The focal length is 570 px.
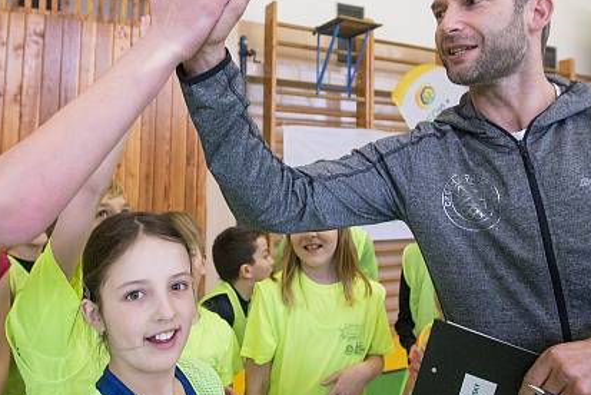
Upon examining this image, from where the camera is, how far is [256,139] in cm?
115

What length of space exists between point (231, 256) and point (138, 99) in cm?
199

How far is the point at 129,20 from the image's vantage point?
4.42m

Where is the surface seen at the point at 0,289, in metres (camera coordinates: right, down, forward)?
(-1.02, 0.31, 1.97)

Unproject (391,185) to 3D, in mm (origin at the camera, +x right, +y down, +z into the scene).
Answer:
(230, -33, 1375)

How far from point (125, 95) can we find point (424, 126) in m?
0.89

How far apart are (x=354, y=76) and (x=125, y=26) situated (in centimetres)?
231

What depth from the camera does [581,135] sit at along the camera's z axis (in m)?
1.27

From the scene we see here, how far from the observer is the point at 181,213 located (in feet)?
8.44

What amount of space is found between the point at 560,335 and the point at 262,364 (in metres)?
1.32

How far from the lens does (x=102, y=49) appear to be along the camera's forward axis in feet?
14.0

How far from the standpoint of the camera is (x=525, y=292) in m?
1.24

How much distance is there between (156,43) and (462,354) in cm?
84

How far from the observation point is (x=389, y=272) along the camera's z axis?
5.93 metres

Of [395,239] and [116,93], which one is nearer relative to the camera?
[116,93]

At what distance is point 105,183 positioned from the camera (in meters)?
1.46

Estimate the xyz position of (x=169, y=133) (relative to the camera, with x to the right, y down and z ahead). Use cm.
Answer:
(-101, -52, 448)

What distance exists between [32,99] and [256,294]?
2713 millimetres

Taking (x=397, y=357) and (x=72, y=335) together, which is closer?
(x=72, y=335)

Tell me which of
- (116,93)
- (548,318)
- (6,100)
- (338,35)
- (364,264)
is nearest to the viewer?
(116,93)

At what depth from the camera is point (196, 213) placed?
459 centimetres

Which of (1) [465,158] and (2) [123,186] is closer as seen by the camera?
(1) [465,158]

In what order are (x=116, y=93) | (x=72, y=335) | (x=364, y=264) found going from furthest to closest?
(x=364, y=264)
(x=72, y=335)
(x=116, y=93)
